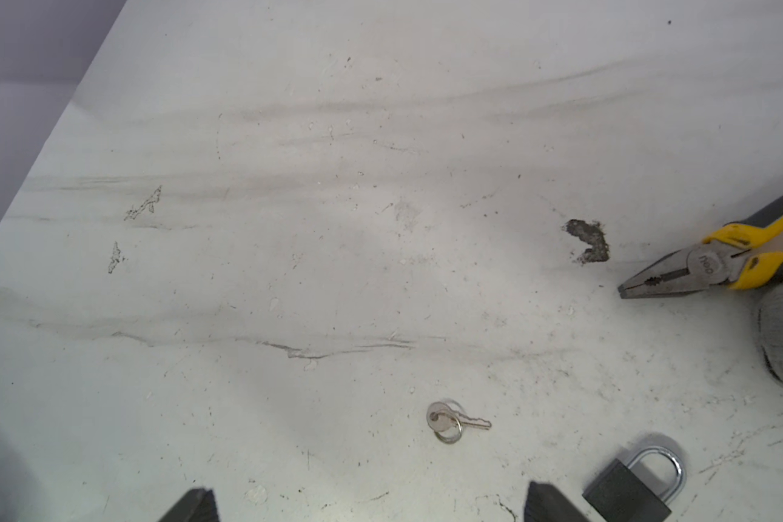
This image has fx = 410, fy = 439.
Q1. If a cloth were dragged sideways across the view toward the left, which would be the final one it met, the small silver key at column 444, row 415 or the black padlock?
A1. the small silver key

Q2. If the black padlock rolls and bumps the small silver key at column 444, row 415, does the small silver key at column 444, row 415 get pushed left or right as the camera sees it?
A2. left

